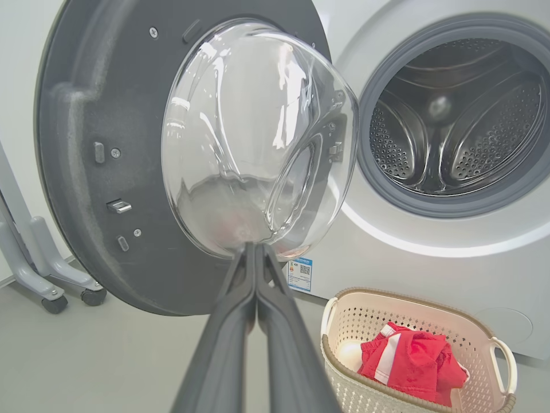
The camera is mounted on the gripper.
In camera coordinates, the surface at (115, 319) has a depth of 56.4 cm.
Relative to the camera, the surface at (98, 302) sits at a depth of 58.6 cm.
Depth comparison of the surface at (157, 331) and the surface at (435, 343): the farther is the surface at (157, 331).
The surface at (376, 393) is at a depth of 44.5 cm.
Seen from the camera, the surface at (513, 163) lies at a depth of 51.1 cm.
